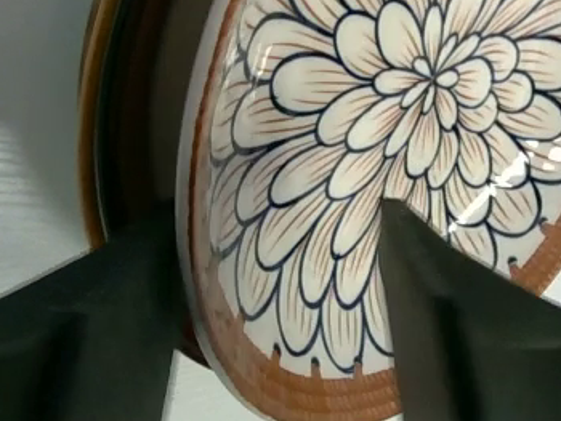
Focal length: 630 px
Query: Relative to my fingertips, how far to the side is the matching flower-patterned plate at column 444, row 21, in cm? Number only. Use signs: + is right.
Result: 4.5
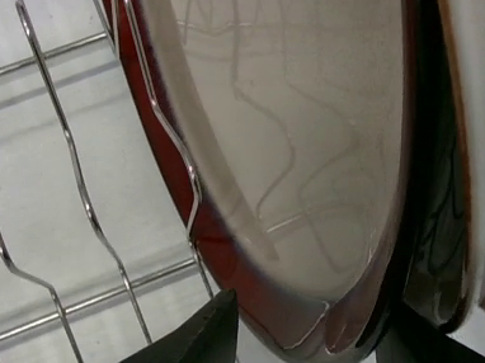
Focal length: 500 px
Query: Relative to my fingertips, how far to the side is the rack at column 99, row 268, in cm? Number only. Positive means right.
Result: -9.7
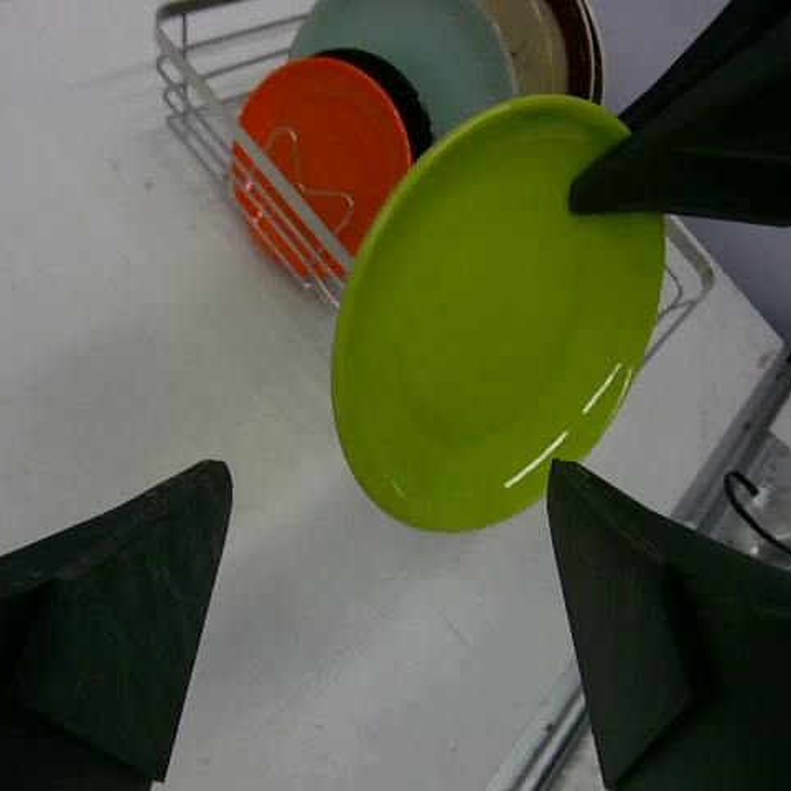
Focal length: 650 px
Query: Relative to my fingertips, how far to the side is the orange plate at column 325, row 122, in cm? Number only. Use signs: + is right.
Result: -5.3
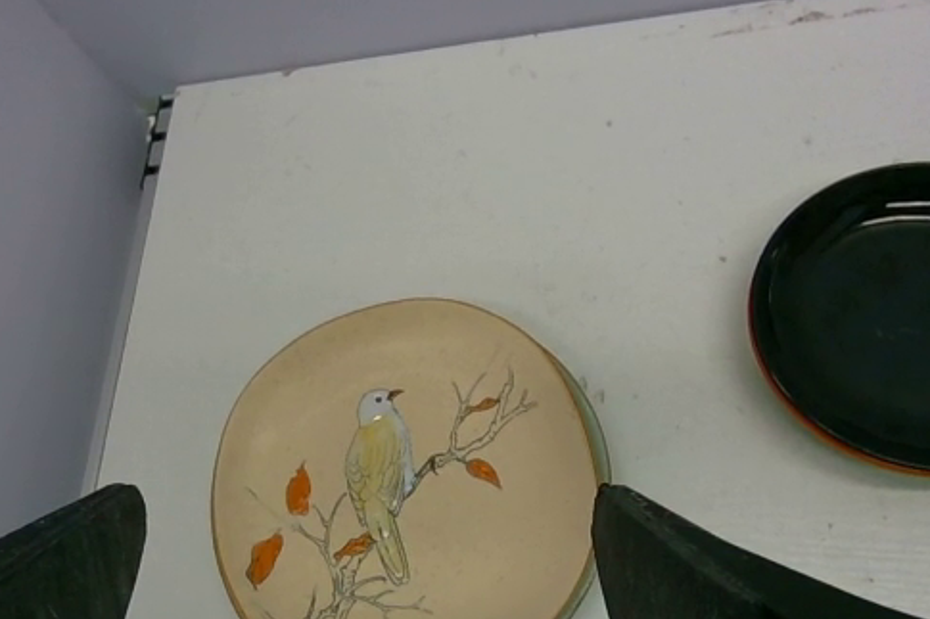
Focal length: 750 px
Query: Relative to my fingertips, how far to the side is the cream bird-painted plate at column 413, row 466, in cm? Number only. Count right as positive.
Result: 1.6
